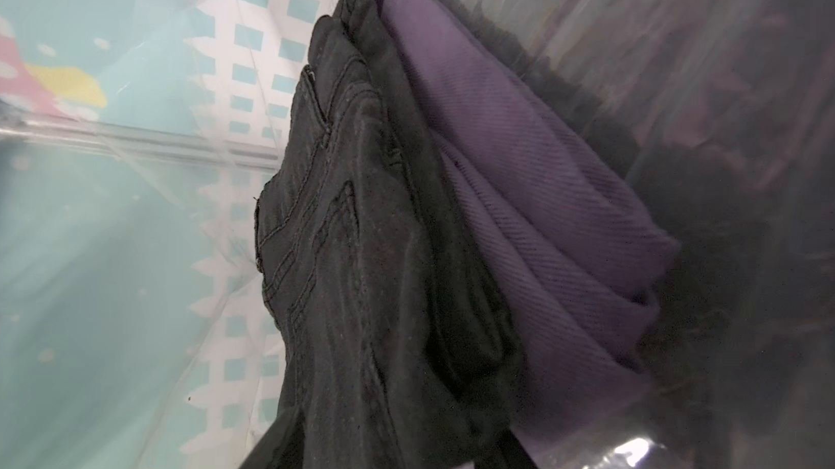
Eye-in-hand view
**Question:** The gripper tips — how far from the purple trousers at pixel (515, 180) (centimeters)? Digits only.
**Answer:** 8.0

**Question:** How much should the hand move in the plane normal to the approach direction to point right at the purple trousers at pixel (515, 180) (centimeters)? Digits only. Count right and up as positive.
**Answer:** (4.0, 5.5)

